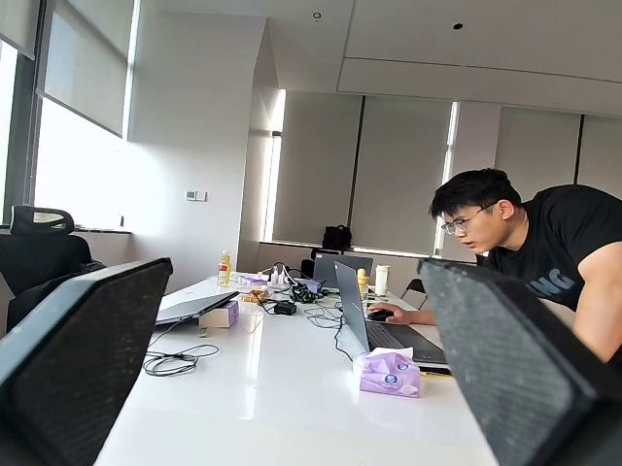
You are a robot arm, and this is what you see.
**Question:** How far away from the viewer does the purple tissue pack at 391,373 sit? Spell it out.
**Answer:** five hundred eighty-six millimetres

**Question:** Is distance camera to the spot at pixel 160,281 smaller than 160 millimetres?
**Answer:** yes

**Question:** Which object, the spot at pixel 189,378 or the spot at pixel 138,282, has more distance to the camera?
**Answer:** the spot at pixel 189,378

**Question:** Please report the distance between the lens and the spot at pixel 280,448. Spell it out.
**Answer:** four hundred ten millimetres

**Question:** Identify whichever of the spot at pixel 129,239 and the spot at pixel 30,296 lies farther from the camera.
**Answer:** the spot at pixel 129,239

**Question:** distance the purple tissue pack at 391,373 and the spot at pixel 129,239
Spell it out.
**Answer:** two thousand two hundred sixty millimetres

